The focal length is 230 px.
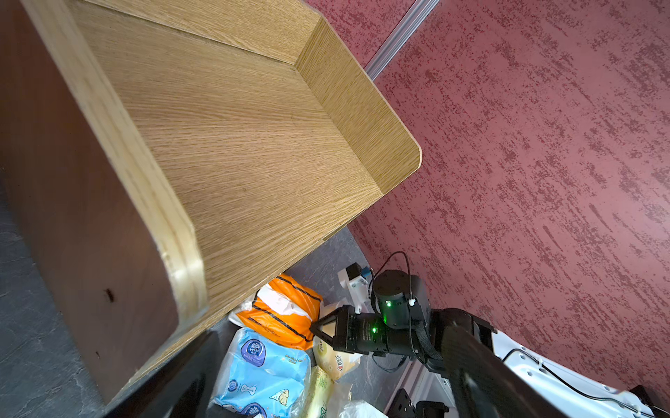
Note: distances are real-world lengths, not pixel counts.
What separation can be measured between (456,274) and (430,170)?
11.64 inches

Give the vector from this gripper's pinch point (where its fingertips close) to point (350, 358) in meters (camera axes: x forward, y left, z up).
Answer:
(0.397, -0.038, -0.248)

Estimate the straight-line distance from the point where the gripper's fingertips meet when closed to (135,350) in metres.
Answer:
0.102

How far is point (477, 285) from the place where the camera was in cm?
66.2

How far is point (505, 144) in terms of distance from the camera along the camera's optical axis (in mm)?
578

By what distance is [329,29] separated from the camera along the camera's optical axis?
32.3cm

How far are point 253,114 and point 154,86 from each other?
0.085 metres

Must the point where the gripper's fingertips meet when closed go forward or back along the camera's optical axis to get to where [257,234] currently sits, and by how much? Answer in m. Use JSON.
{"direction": "forward", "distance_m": 0.086}

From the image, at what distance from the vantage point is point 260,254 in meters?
0.173

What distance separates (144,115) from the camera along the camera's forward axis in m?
0.168

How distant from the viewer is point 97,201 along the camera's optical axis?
84 mm

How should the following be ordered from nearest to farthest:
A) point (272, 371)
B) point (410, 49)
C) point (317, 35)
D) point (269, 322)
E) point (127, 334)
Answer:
point (127, 334) < point (317, 35) < point (272, 371) < point (269, 322) < point (410, 49)

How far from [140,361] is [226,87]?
226 mm

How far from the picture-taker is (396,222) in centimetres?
77.4

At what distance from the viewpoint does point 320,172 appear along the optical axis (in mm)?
274

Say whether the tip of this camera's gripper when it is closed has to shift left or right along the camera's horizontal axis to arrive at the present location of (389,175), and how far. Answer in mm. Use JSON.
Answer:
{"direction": "right", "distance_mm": 80}

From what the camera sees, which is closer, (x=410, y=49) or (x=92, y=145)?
(x=92, y=145)

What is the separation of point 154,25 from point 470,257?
2.522ft

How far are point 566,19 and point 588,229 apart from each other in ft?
1.383

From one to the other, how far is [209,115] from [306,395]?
0.467 m

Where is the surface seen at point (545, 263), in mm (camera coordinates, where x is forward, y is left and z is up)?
(568, -516, -128)

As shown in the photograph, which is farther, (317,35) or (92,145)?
(317,35)

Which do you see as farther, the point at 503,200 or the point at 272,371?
the point at 503,200

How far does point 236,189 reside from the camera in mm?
188

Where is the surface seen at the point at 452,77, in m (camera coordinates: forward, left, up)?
(0.621, -0.318, 0.324)

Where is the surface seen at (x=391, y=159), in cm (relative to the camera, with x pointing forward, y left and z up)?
(32.3, -8.0, 6.2)

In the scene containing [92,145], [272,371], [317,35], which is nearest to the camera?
[92,145]
